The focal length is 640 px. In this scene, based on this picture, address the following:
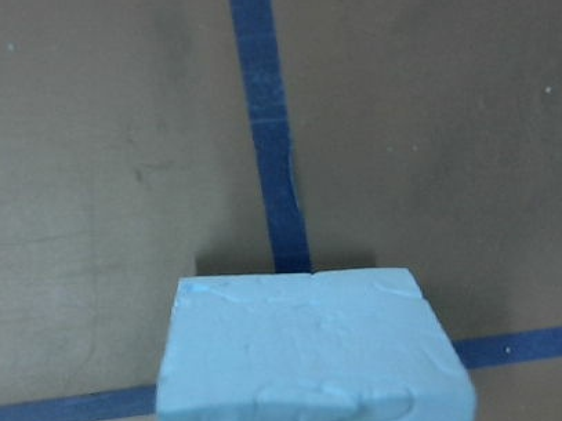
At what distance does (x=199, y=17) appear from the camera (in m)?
0.155

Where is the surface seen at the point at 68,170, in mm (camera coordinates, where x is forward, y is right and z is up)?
(166, -56, 10)

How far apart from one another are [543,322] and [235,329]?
0.321 ft

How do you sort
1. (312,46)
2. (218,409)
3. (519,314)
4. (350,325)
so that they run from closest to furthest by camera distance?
(218,409) → (350,325) → (312,46) → (519,314)

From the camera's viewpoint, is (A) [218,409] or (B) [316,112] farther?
(B) [316,112]

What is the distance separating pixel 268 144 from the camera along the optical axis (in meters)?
0.165

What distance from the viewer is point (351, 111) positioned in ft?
0.535

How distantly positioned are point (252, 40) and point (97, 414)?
118 millimetres

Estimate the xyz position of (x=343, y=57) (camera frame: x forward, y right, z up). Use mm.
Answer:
(159, 15, 38)

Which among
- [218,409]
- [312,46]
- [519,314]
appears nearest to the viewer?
[218,409]

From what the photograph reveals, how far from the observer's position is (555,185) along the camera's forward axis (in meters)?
0.171

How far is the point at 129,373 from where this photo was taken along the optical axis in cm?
18.5

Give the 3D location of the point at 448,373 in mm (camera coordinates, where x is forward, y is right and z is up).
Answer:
(120, 31, -30)

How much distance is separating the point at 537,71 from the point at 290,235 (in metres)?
0.075

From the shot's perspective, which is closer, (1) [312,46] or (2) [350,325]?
(2) [350,325]

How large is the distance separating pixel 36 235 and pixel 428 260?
10.7cm

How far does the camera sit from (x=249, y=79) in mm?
160

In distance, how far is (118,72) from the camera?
0.158 meters

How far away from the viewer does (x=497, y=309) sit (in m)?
0.182

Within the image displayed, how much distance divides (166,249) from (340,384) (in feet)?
0.241

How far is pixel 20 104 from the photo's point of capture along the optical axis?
6.29 inches

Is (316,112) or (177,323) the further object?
(316,112)
